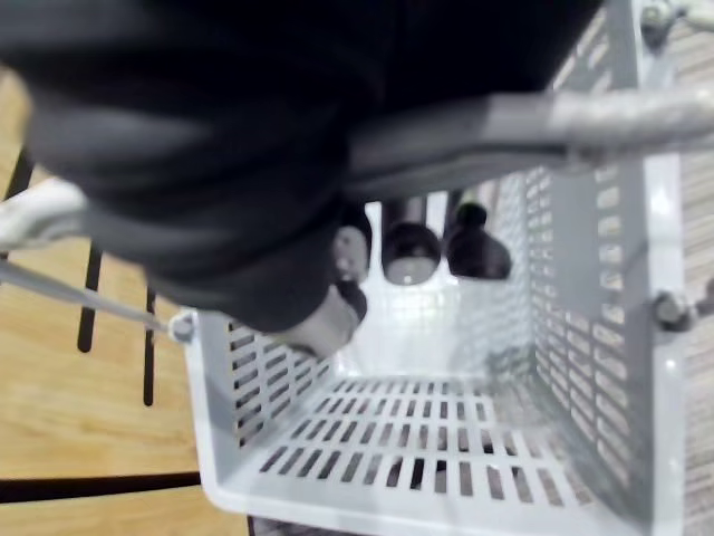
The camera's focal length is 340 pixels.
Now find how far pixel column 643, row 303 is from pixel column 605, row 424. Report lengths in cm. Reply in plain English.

That's roughly 8.9 cm.

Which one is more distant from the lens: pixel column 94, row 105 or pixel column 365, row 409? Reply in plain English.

The farther one is pixel column 365, row 409.

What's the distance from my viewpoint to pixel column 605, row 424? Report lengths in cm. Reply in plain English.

That's 19.7 cm.

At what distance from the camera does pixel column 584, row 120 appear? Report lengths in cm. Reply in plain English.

About 6.1 cm from the camera.

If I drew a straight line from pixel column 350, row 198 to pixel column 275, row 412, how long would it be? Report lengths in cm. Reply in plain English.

Approximately 27.1 cm.

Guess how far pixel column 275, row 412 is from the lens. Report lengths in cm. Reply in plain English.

Pixel column 275, row 412 sits about 30.1 cm away.

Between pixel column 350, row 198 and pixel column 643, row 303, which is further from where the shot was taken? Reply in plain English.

My answer is pixel column 643, row 303.

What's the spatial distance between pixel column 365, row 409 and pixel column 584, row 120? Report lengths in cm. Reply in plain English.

Approximately 30.5 cm.

